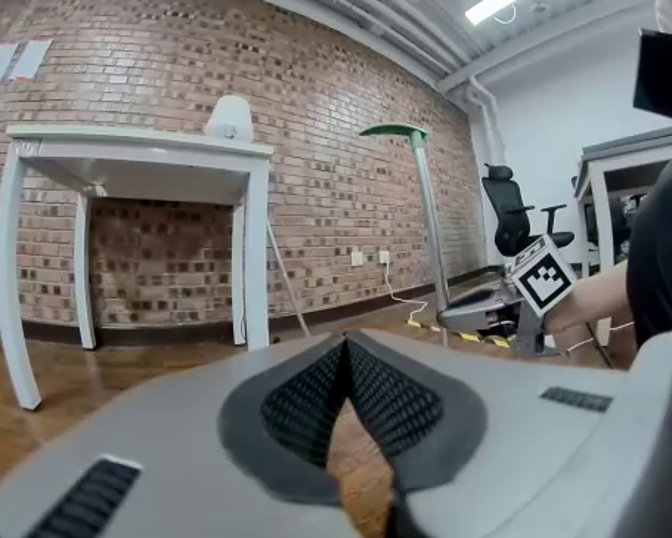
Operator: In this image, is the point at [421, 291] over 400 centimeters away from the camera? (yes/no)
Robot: no
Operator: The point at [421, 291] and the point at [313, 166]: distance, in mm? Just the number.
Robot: 1313
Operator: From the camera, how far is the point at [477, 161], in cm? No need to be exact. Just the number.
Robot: 245
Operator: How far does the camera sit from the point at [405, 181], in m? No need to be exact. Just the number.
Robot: 1.67
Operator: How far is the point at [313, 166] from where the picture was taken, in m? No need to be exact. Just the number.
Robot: 1.24
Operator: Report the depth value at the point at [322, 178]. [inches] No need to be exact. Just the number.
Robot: 50
